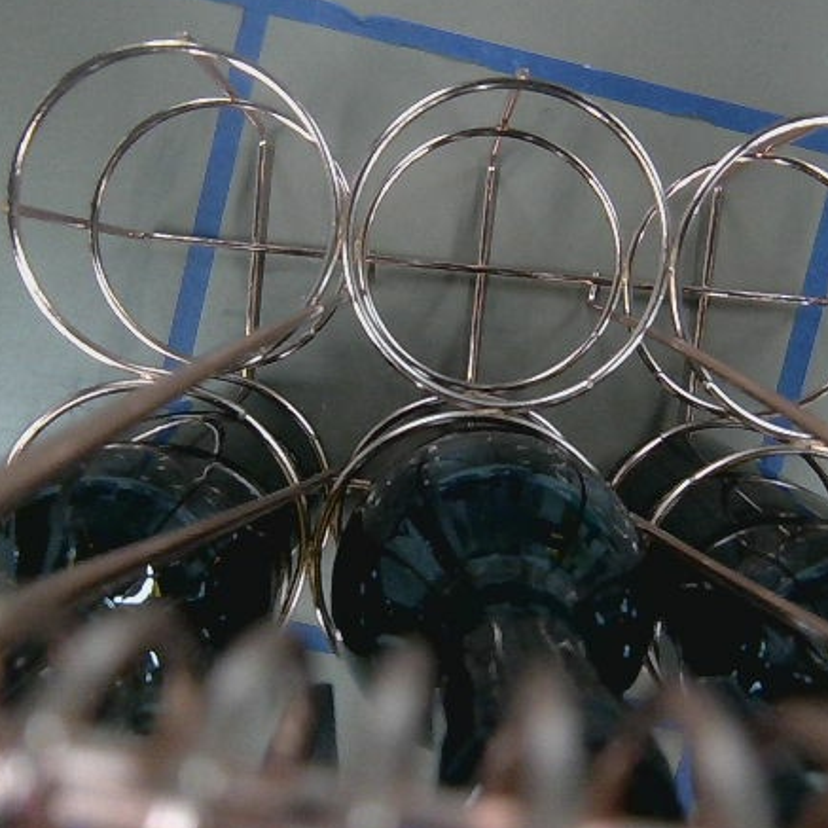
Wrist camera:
Q1. sideways and vertical correction to aim the gripper at the wine at pixel (489, 550), in cm?
A1. 0.4 to the left, then 2.9 up

Q2. how far is the wine at pixel (489, 550) in front of gripper along the direction its pointing
In cm, please. Leave out the unit.
A2. 1.1

